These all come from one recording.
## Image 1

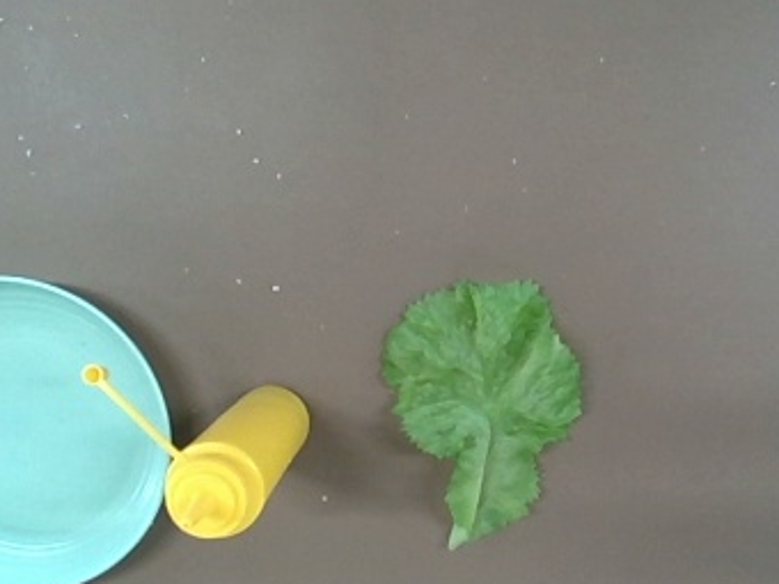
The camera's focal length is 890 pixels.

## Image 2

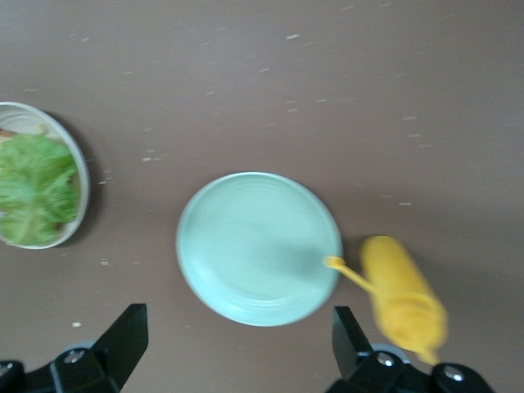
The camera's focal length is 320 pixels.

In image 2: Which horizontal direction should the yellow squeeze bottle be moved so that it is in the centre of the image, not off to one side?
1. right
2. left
2. left

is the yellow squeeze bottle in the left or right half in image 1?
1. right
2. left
2. left

